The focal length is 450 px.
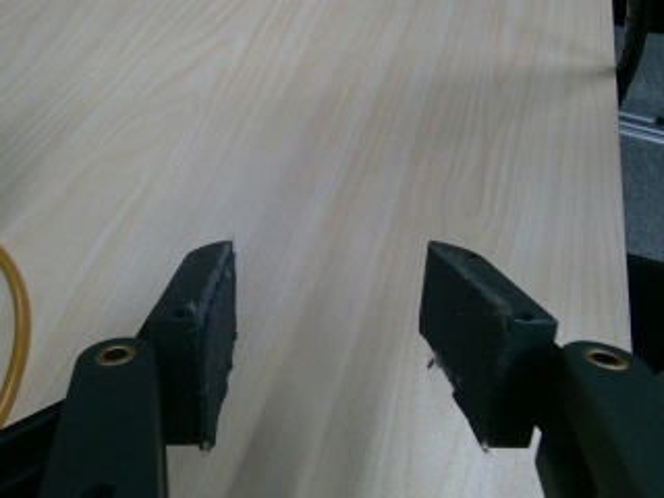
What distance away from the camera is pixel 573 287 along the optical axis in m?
0.21

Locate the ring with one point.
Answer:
(7,281)

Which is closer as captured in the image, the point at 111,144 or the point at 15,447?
the point at 15,447

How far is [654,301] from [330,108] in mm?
320

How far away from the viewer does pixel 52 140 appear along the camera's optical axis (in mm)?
230

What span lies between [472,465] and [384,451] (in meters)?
0.03

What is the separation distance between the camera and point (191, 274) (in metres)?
0.09

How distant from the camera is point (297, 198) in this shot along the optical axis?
0.22 m

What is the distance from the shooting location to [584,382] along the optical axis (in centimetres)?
6.6

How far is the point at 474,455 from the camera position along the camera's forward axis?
0.541 ft

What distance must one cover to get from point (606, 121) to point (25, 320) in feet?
1.04

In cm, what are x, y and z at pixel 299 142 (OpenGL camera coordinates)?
(-1.8, 5.8, -24.2)

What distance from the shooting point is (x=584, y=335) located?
0.20 metres

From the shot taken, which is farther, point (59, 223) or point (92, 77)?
point (92, 77)

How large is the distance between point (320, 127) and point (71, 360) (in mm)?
168

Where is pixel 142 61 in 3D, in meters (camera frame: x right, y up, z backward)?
(-0.119, 0.117, -0.271)

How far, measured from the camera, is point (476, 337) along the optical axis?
0.08 metres

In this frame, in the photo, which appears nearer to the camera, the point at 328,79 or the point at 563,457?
the point at 563,457
